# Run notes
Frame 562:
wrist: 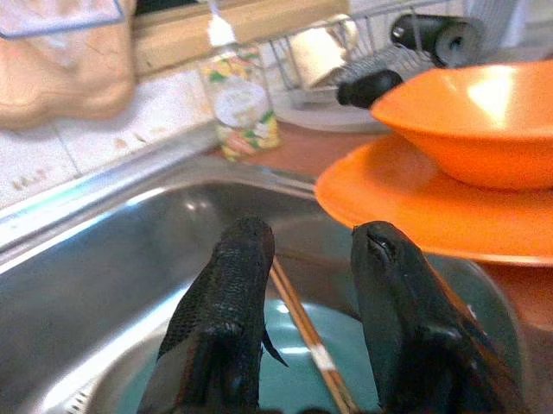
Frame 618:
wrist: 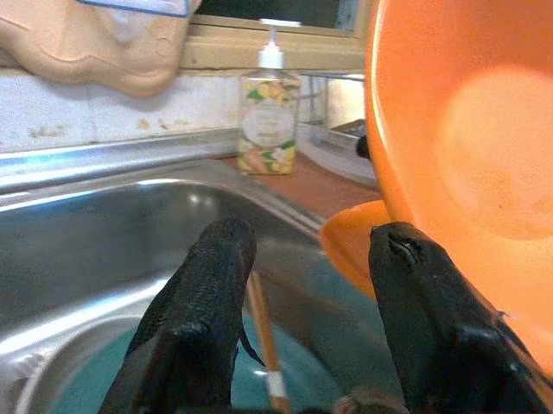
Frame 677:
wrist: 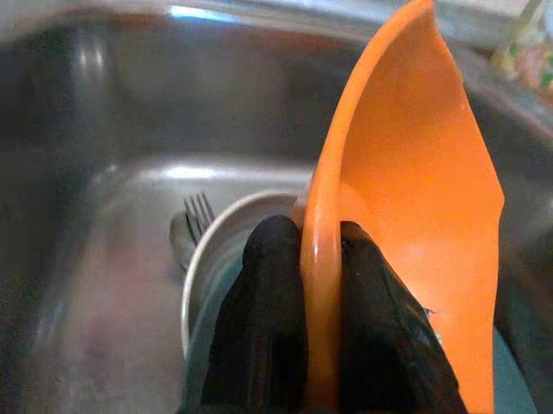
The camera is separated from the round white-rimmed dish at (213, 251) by 8.3 inches.
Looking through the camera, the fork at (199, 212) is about 11.6 inches away.
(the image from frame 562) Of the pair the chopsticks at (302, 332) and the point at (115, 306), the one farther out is the point at (115, 306).
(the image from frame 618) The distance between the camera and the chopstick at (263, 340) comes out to 13.8 inches.
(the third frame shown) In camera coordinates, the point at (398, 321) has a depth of 2.4 inches.
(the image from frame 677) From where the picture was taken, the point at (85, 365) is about 8.3 inches away.
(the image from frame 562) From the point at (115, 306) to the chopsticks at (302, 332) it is 8.1 inches.
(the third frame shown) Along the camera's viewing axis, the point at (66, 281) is 9.4 inches out.
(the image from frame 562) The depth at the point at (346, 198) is 9.6 inches.
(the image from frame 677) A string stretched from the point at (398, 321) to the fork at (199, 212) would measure 9.9 inches.
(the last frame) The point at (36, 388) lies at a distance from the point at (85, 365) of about 1.0 inches.
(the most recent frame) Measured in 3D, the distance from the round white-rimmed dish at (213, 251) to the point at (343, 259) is 5.8 inches.
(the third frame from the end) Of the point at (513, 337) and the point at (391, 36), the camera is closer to the point at (513, 337).
